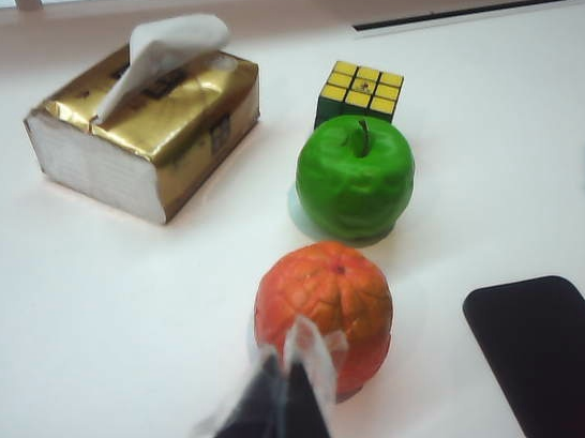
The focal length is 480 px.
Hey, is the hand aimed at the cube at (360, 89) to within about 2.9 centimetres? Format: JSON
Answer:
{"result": false}
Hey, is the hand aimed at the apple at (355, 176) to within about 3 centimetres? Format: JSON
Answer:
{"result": false}
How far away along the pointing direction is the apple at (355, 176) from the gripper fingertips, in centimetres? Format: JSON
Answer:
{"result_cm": 19}
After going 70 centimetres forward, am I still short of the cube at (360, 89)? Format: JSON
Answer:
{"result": false}
